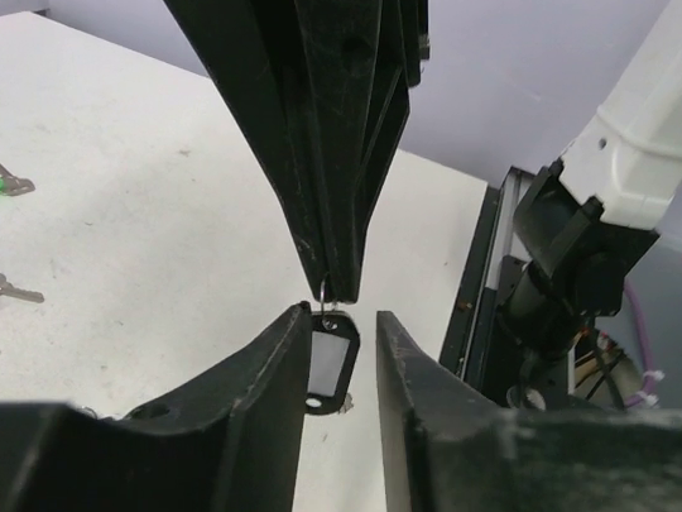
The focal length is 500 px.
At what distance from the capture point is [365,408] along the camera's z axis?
0.341 m

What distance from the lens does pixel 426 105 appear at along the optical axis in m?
0.653

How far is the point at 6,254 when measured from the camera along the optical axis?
1.249 ft

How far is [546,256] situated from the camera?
0.336 metres

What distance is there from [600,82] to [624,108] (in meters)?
0.325

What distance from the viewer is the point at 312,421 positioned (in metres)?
0.325

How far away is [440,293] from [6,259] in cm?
34.8

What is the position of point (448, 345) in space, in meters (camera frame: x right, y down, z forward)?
(0.089, 0.073, 0.403)

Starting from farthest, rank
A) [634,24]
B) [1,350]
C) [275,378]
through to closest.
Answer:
[634,24]
[1,350]
[275,378]

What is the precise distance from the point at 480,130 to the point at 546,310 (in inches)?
13.43

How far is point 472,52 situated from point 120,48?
18.82 inches

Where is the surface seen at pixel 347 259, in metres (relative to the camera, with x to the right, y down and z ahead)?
(0.002, 0.001, 0.153)

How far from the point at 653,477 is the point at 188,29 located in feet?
0.411

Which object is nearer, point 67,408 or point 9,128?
point 67,408

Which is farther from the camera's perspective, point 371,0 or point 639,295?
point 639,295

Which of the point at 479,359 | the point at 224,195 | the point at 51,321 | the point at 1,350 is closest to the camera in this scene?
the point at 1,350

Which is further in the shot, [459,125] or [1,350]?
[459,125]

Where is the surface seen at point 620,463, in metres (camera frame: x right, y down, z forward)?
(0.018, 0.013, 0.031)

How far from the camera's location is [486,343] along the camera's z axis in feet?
1.328

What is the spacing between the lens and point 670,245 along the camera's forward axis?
23.59 inches

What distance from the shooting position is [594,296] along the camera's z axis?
13.17 inches

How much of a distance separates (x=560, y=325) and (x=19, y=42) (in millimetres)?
722

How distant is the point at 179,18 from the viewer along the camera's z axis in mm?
117
